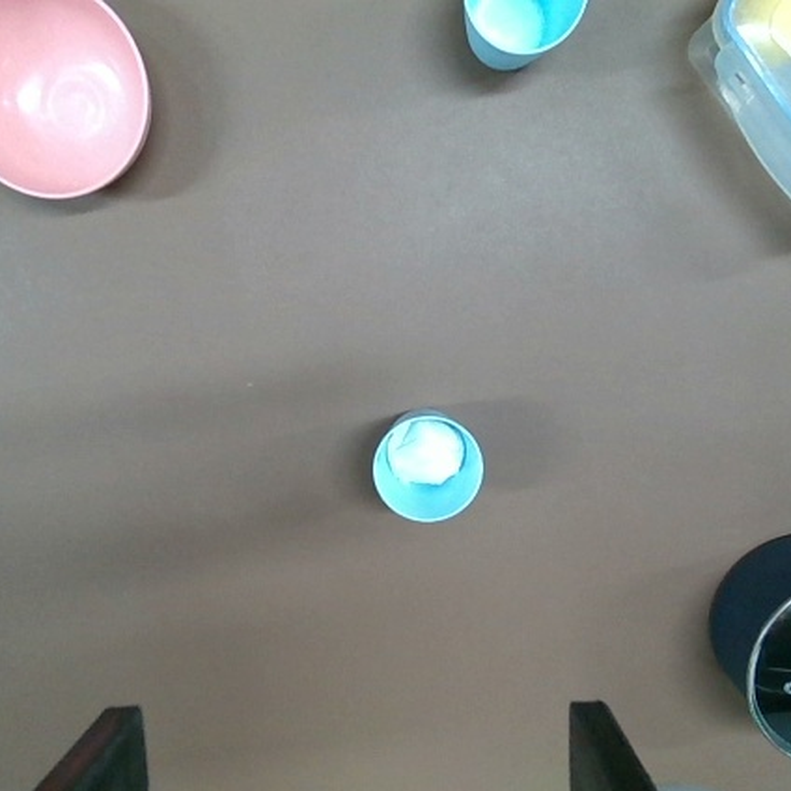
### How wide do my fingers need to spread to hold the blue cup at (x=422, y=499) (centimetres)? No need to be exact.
Just about 8 centimetres.

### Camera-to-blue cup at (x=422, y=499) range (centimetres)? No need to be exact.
That's 55 centimetres.

